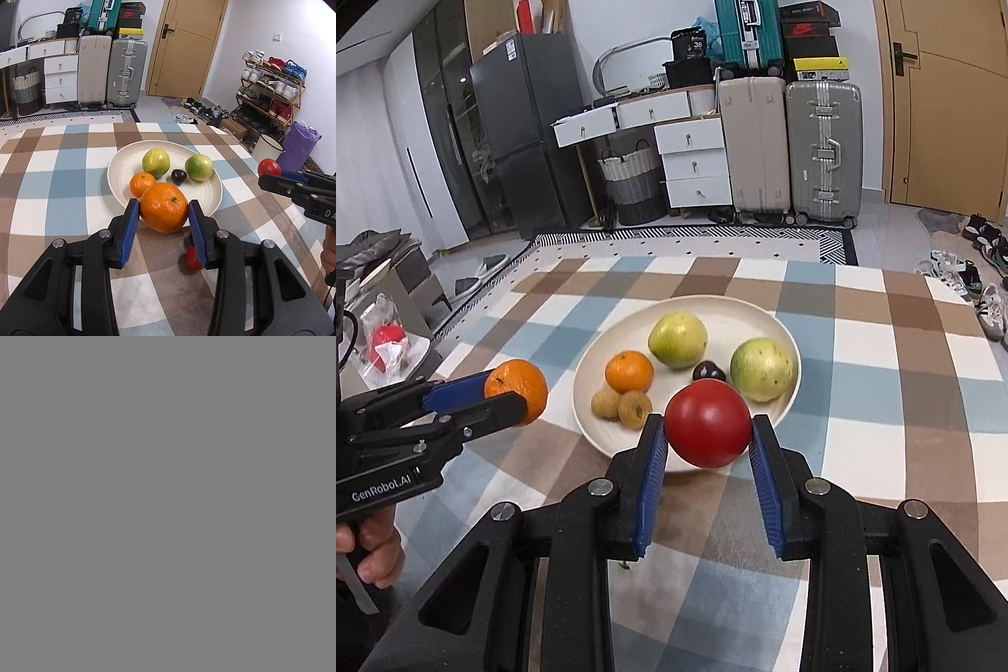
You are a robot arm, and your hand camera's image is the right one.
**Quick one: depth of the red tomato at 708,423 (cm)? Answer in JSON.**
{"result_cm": 11.4}

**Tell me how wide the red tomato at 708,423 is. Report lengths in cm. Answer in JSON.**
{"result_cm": 3.3}

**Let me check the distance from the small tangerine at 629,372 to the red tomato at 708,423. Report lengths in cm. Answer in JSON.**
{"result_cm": 19.3}

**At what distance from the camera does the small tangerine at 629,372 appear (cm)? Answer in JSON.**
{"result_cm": 29.3}

